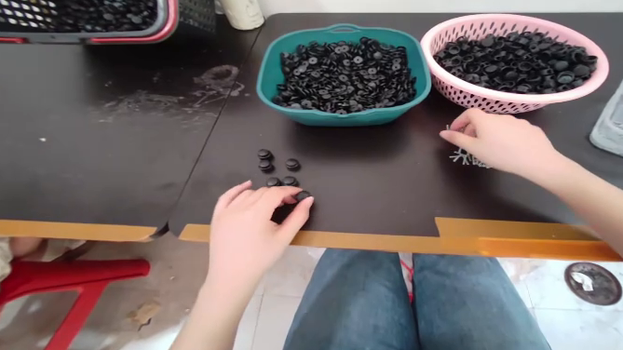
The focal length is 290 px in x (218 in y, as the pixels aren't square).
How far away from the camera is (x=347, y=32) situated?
40.2 centimetres

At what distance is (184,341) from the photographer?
301mm

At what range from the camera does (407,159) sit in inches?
14.80

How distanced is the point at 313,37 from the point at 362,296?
0.512 meters

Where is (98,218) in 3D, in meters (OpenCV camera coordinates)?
(-0.249, 0.063, 0.398)

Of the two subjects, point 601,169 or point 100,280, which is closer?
point 601,169

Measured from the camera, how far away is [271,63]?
0.388m

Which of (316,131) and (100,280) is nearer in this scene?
(316,131)

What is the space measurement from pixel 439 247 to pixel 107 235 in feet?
1.214

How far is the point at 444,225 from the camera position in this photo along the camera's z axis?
0.324m

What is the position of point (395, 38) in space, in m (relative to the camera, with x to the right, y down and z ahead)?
(0.122, -0.265, 0.387)

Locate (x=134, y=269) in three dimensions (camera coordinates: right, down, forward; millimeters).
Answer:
(-581, 402, 1143)

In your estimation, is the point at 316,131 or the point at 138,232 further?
the point at 316,131

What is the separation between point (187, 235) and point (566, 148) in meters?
0.497

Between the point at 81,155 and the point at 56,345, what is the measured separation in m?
0.839

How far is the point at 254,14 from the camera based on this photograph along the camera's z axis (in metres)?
0.520

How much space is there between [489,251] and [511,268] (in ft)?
2.383

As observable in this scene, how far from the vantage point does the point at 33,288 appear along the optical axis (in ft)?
2.422

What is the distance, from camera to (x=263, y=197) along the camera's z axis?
0.307m

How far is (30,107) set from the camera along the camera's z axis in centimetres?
52.4

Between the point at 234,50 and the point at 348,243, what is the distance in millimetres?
486
